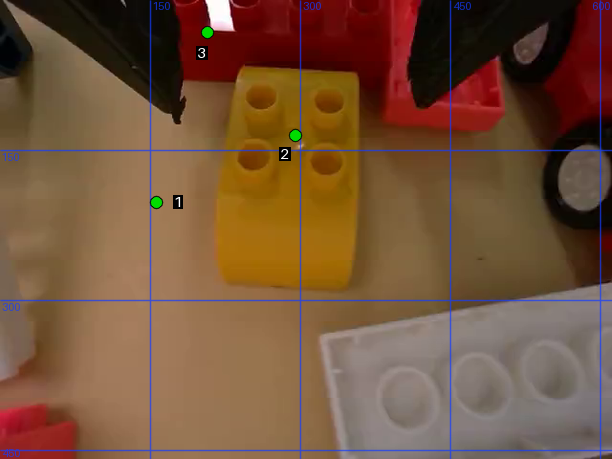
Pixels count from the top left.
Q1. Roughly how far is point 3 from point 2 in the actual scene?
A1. Best guess: 4 cm.

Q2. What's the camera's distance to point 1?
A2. Somewhere near 11 cm.

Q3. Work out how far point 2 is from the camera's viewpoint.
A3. Maybe 9 cm.

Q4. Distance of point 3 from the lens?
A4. Point 3 sits about 10 cm away.

